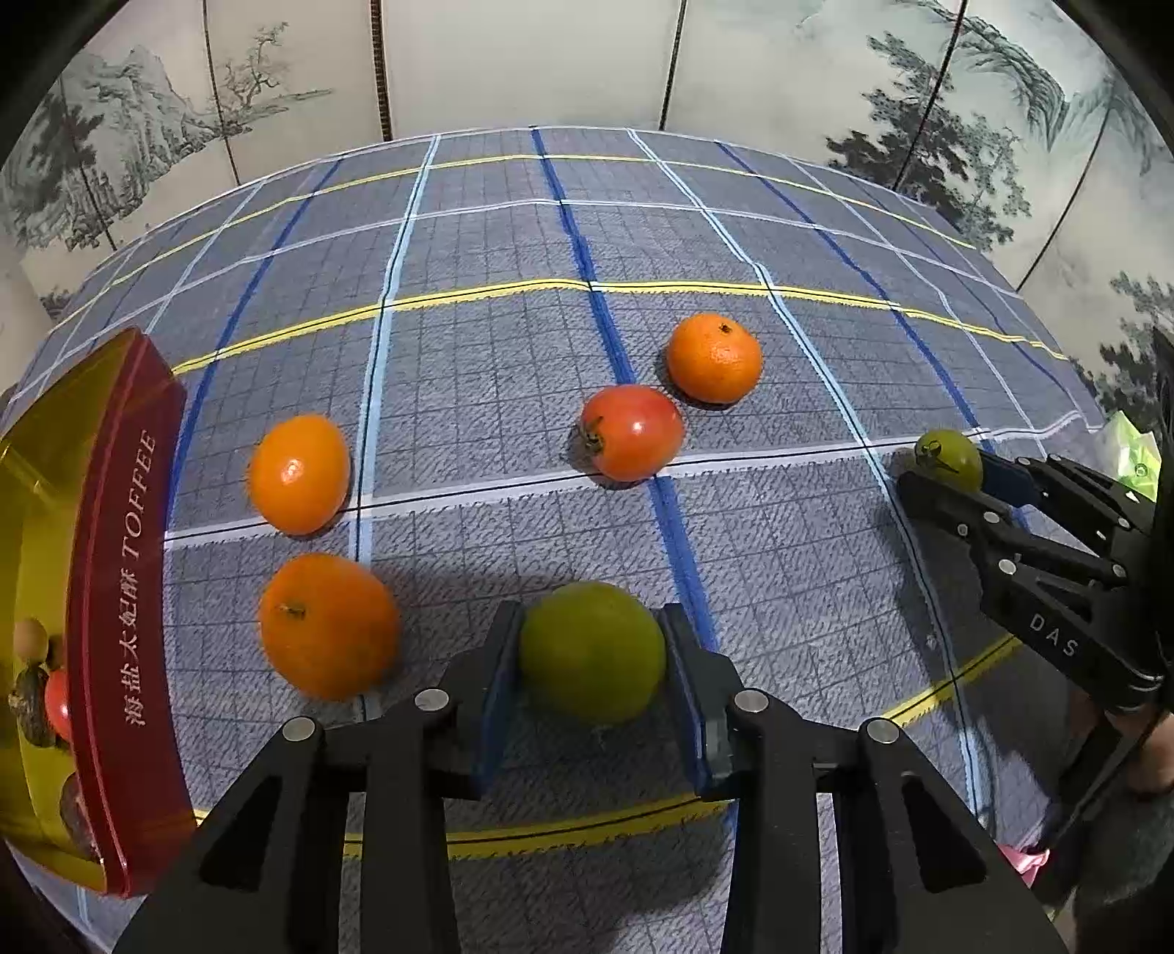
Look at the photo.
Question: Want the checked cloth @ column 771, row 573 farther from the image centre? Push it from which side, left or right?
[A] left
[B] right
Answer: [A]

Question: If the picture were flipped upside down, would the green fruit @ column 593, row 652 be below the mandarin @ column 714, row 358?
[A] no
[B] yes
Answer: [A]

